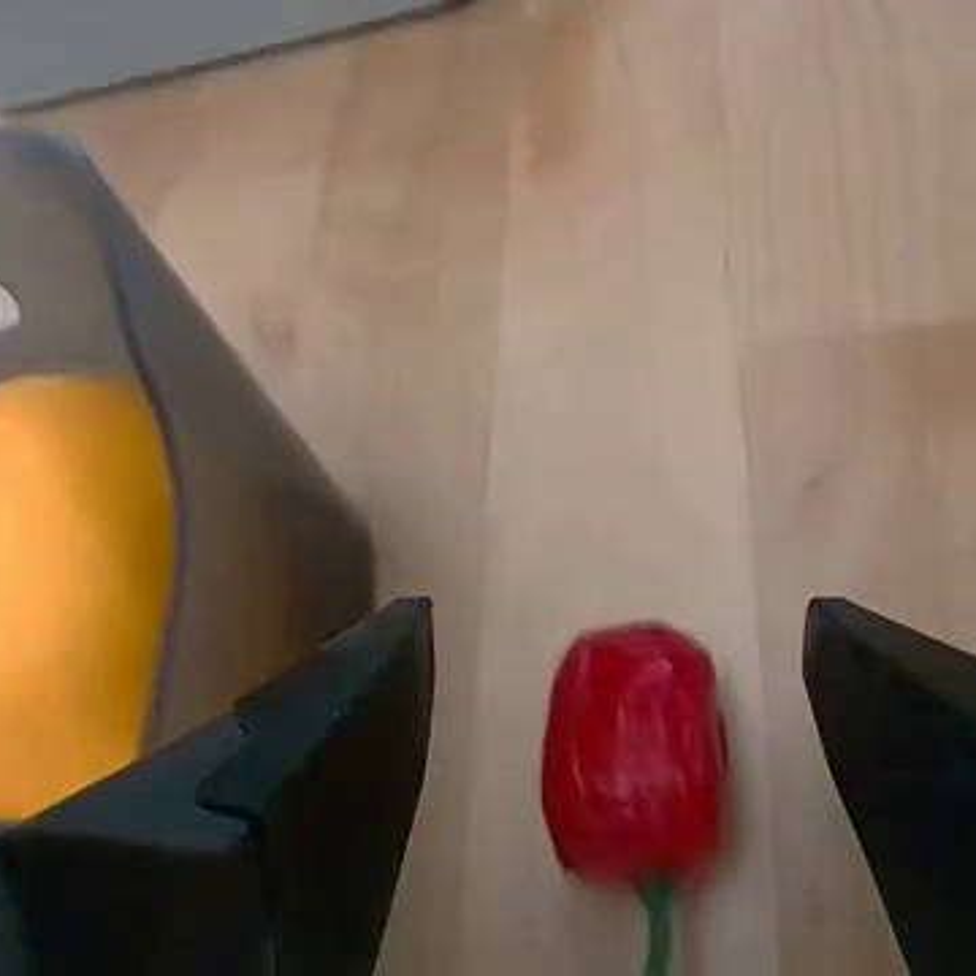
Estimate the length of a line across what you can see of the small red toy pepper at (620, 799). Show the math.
Actual size ≈ 2.2 cm
Edge pixels: (543, 799), (719, 799)
Size in the image = 719 − 543 = 176 px
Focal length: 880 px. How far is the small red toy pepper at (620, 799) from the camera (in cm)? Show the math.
Distance = focal length × actual size / size in the image = 880 × 2.2 / 176 = 11.0 cm
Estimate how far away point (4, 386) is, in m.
0.13
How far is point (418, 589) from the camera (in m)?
0.16
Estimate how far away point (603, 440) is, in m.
0.16
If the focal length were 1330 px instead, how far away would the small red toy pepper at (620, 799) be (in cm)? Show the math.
Distance = focal length × actual size / size in the image = 1330 × 2.2 / 176 = 16.6 cm
